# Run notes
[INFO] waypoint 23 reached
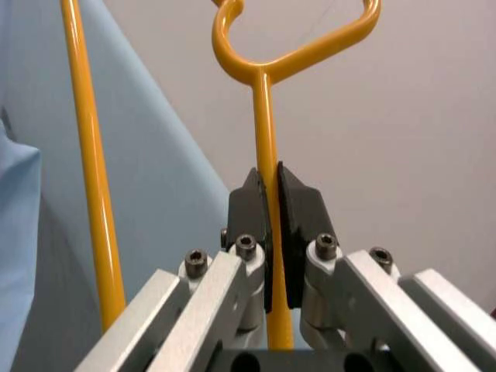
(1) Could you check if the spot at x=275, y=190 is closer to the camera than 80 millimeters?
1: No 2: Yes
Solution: 1: No
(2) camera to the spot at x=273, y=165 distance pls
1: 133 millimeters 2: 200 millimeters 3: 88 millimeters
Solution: 1: 133 millimeters
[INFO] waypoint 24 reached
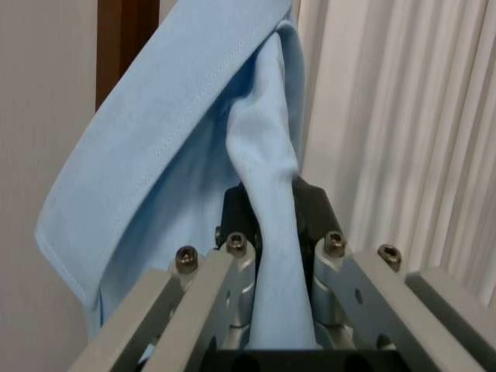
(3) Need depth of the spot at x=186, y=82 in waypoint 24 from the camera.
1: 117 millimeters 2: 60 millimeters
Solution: 1: 117 millimeters
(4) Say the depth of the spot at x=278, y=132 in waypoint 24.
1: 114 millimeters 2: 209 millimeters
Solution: 1: 114 millimeters
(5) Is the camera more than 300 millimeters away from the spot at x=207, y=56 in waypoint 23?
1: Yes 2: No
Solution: 1: Yes
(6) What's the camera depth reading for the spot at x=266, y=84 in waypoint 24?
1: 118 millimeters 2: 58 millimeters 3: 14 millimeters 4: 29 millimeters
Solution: 1: 118 millimeters
